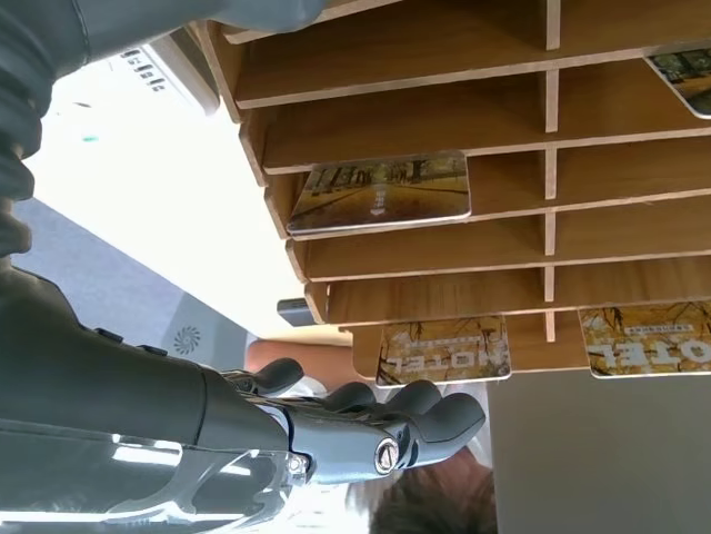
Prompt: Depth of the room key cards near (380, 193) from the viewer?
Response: 14.6 centimetres

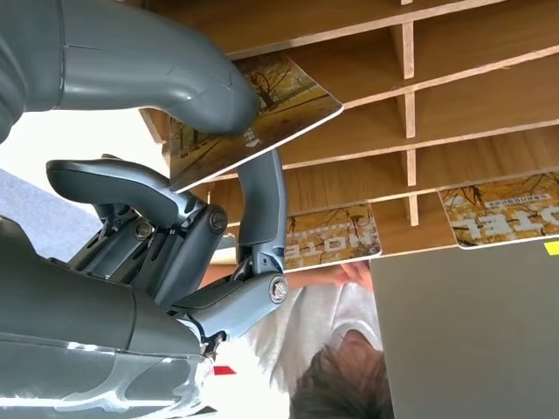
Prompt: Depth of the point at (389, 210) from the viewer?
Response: 20.2 centimetres

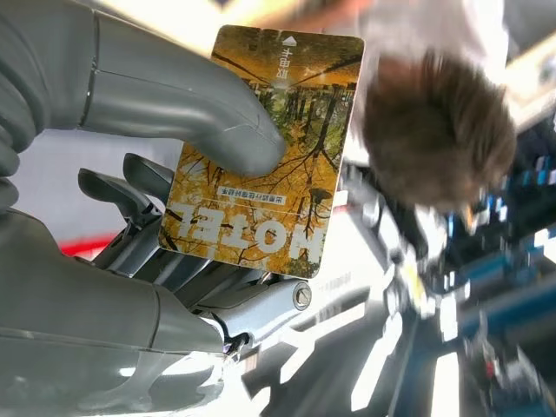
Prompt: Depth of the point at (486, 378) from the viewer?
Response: 194.5 centimetres

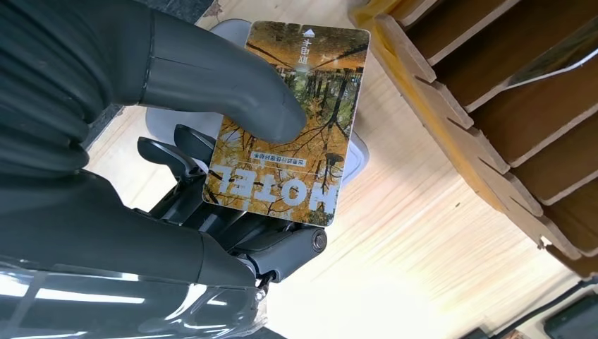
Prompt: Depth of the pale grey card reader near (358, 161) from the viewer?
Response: 20.0 centimetres

